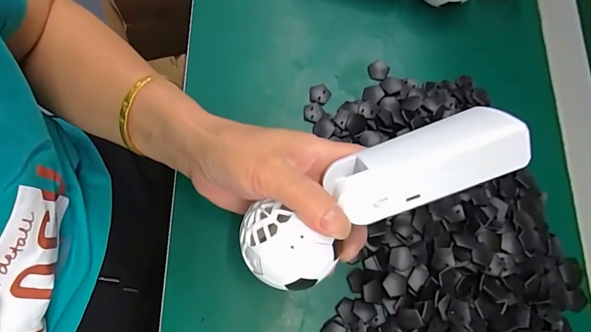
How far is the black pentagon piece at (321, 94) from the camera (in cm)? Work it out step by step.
Edges: (309, 94), (331, 94)
Actual size ≈ 2.0 cm
Size in pixels = 331 - 309 = 22 px
Focal length ≈ 360 px
Distance = focal length * actual size / size in pixels = 360 * 2.0 / 22 = 32.7 cm
